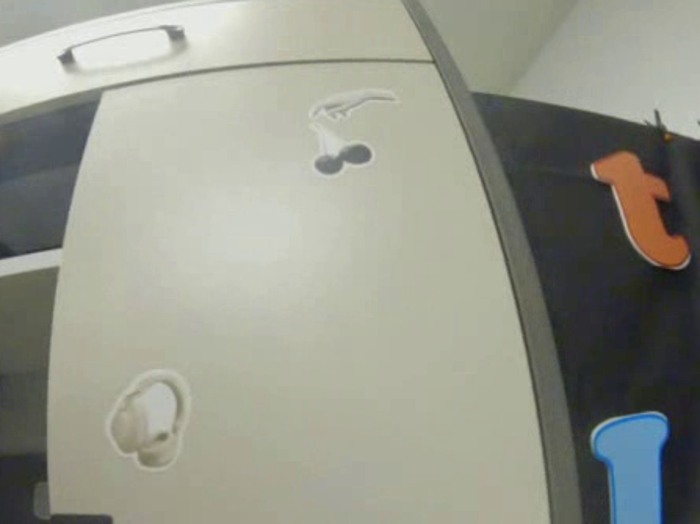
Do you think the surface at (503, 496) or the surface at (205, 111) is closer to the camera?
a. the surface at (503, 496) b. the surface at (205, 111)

a

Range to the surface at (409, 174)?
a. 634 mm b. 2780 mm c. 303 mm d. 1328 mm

c

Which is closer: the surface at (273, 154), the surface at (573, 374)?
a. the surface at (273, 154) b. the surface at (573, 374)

a

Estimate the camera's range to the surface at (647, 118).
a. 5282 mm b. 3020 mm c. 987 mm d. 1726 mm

c

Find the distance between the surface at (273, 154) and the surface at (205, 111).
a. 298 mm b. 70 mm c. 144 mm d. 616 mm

b

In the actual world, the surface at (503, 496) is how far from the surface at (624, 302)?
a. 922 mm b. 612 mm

b

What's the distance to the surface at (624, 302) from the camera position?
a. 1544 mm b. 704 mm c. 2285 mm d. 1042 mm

b

